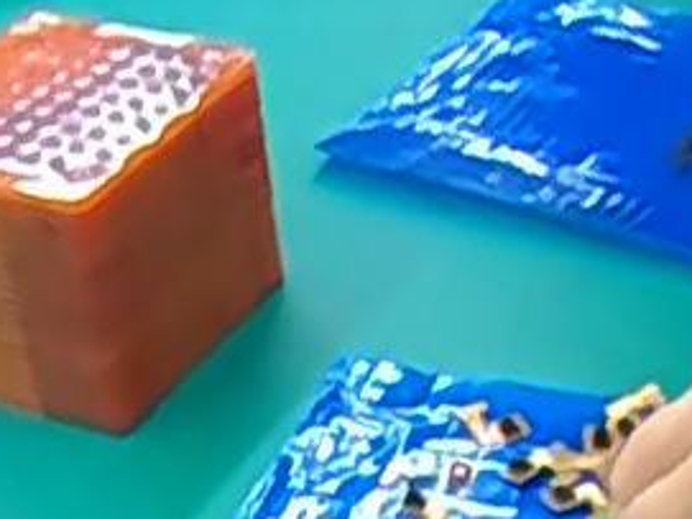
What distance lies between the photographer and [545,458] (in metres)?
0.45

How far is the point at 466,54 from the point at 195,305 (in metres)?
0.19

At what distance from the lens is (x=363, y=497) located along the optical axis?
448 millimetres

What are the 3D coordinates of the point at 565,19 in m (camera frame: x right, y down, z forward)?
(0.086, -0.095, 0.660)

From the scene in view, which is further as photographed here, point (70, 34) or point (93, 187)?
point (70, 34)

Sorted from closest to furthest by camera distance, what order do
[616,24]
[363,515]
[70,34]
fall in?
[363,515] → [70,34] → [616,24]

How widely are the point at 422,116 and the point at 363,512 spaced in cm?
20.5

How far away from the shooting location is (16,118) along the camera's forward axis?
1.569 feet

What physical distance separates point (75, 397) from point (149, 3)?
300mm

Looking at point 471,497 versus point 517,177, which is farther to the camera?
point 517,177

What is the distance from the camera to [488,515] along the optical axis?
43.7 cm

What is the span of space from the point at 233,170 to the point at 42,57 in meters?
0.07

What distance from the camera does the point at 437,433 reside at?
0.47 meters

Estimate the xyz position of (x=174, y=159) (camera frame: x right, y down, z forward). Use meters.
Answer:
(-0.047, -0.028, 0.472)

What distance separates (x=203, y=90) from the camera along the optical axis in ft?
1.58

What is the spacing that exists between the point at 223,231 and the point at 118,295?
1.93 inches

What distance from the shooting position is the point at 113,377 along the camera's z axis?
47.4 cm

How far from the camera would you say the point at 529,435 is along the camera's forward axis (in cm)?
45.8

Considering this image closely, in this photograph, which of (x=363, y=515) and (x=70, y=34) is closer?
(x=363, y=515)

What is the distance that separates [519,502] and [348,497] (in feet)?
0.15

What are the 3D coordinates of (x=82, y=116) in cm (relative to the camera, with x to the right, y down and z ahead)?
(-7.2, -3.9, 47.3)

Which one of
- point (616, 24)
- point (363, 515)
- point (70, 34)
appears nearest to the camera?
point (363, 515)

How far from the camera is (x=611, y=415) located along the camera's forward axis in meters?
0.46
